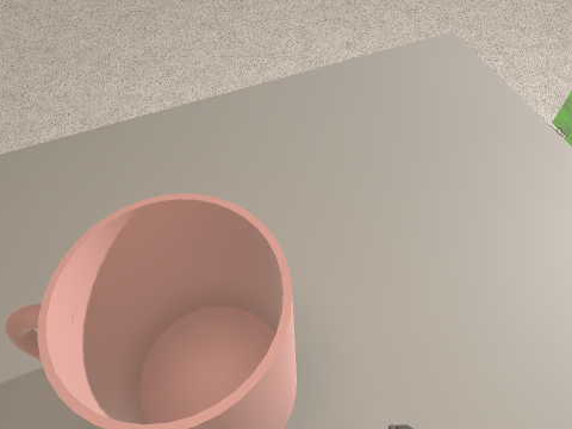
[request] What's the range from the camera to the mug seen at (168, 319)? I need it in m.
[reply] About 0.251 meters.
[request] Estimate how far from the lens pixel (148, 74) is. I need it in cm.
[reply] About 190.5 centimeters.
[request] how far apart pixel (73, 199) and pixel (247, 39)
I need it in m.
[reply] About 1.874 meters.
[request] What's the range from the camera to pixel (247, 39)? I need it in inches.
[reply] About 79.4 inches.
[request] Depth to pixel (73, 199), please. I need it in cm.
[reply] About 31.9 centimeters.
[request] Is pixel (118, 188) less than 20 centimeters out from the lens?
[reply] No.
